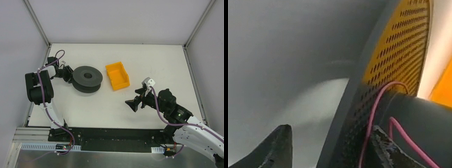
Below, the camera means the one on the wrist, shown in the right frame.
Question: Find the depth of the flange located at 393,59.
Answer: Approximately 6.6 in

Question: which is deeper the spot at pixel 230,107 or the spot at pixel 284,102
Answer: The spot at pixel 284,102

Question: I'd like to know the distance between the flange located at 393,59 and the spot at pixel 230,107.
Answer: Approximately 2.9 in

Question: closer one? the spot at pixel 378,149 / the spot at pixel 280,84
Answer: The spot at pixel 378,149

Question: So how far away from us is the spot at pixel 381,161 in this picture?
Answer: Approximately 4.0 in

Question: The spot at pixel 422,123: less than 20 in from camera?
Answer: Yes

